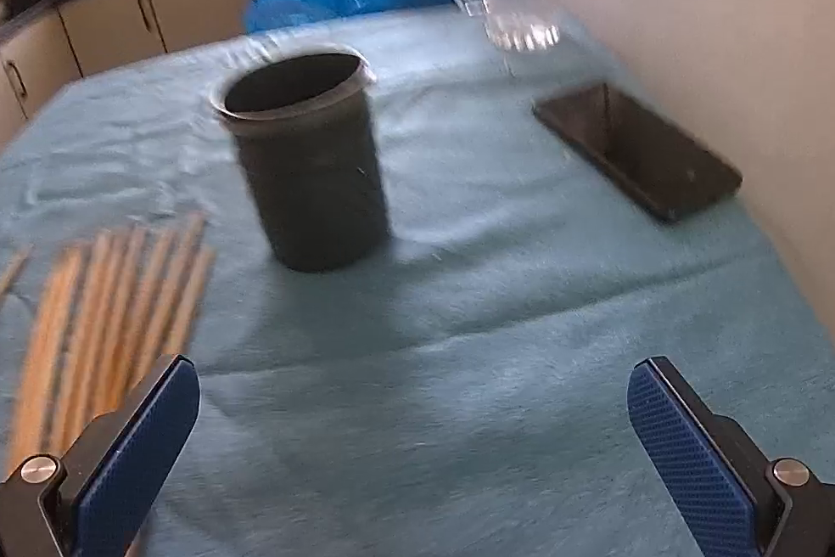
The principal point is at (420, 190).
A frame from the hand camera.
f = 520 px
Camera-frame coordinates of the black phone (x right, y down, z forward), in centimeters? Answer: (15.6, -3.6, 32.3)
